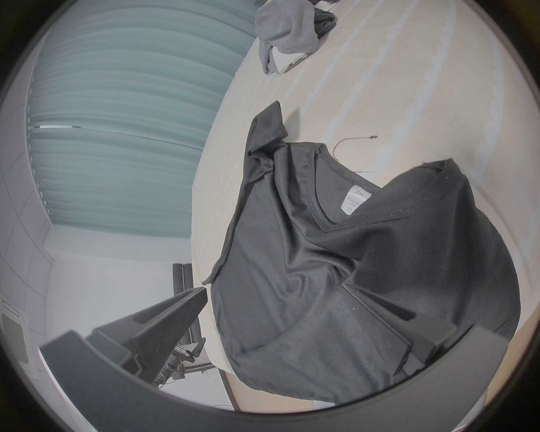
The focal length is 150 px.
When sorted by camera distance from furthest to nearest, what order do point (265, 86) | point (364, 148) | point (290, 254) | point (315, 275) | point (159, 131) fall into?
point (159, 131) > point (265, 86) > point (290, 254) > point (315, 275) > point (364, 148)

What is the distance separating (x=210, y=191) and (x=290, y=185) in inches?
19.98

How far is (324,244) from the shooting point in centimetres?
13.5

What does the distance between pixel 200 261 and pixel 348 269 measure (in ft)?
2.312

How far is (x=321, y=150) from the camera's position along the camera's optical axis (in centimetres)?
16.6

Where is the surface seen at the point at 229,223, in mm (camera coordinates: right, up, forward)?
(-99, -19, 354)

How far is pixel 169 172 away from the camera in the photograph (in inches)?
55.22

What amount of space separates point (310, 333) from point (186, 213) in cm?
219.4

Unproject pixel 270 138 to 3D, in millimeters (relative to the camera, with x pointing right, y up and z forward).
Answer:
(2, 110, 193)

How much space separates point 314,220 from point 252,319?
0.750 feet

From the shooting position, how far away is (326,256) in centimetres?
14.4

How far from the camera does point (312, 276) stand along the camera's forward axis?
0.157m

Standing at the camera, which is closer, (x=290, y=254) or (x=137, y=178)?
(x=290, y=254)

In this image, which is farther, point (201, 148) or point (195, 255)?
point (201, 148)

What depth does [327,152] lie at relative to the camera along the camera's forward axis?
15.9cm

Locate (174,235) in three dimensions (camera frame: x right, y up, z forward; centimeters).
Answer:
(-161.2, -33.4, 218.6)

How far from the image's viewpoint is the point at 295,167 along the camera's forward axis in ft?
0.658

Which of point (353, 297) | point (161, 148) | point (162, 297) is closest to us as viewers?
point (353, 297)

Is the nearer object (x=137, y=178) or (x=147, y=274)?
(x=137, y=178)

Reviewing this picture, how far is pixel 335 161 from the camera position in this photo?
15.0 cm

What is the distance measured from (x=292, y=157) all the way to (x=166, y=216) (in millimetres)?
2241

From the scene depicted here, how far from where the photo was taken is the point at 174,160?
133.4cm

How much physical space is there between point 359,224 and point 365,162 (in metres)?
0.067
